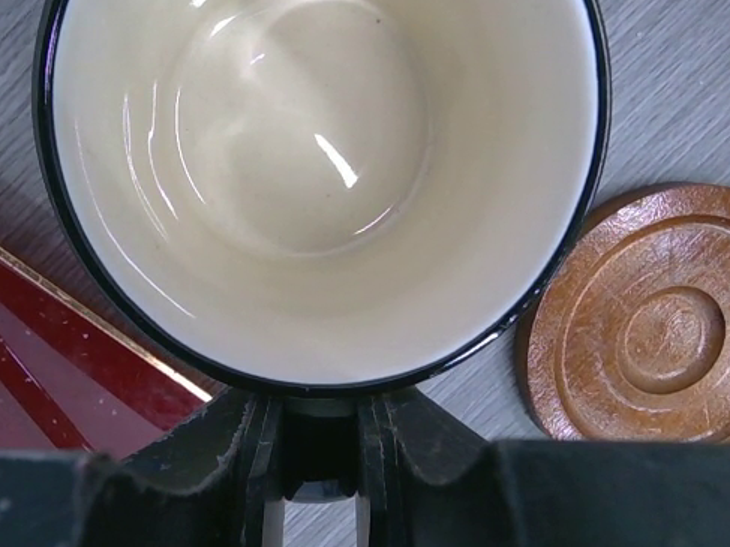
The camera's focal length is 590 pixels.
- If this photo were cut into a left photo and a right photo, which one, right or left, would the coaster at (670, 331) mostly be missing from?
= left
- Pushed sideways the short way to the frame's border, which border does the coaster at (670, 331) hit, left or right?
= right
